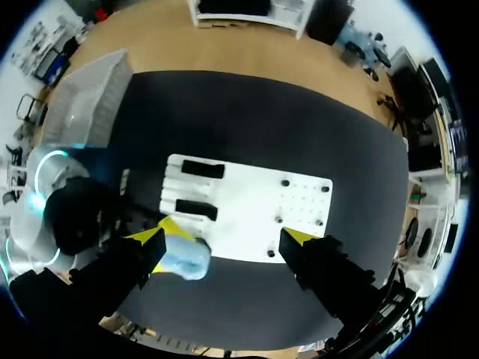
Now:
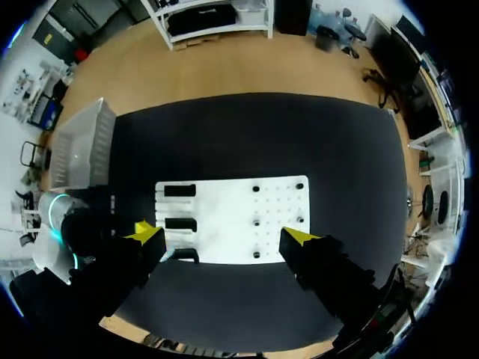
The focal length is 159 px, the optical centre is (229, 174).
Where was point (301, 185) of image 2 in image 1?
[327, 189]
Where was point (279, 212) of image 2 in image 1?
[301, 212]
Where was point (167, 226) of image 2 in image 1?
[177, 209]
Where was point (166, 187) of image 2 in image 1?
[185, 162]
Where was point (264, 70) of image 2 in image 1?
[285, 67]
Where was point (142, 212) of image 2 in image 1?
[146, 186]
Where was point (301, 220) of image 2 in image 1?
[321, 223]
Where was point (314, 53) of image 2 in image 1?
[336, 64]
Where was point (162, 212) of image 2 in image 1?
[171, 190]
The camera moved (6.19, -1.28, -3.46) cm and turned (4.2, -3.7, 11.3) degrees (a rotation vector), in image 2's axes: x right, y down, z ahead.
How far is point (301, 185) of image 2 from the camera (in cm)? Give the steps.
Match in image 1: (327, 189)
Lens distortion: too large to triangulate
Depth by eye ≈ 26.3 cm
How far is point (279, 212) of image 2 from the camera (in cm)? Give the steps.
Match in image 1: (301, 212)
Lens distortion: too large to triangulate
Depth by eye ≈ 26.7 cm
